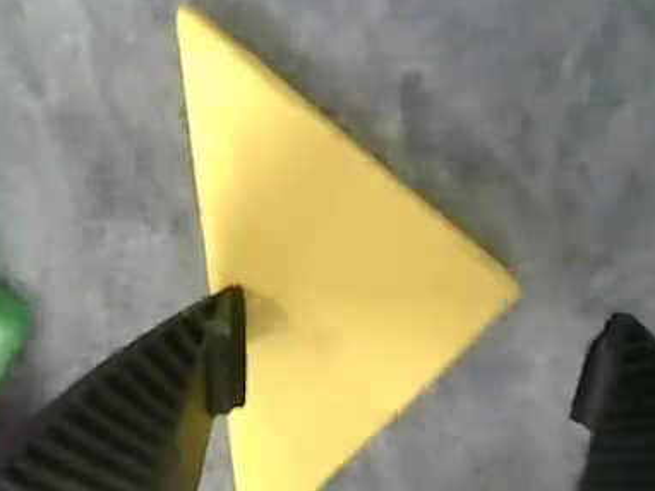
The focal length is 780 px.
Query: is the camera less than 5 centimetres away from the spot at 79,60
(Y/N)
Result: N
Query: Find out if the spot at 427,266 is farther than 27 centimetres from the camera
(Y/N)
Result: N
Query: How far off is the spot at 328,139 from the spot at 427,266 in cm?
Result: 2.7 centimetres
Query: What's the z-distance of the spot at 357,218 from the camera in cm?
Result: 12.4 centimetres
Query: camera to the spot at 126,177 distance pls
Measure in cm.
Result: 12.3 centimetres
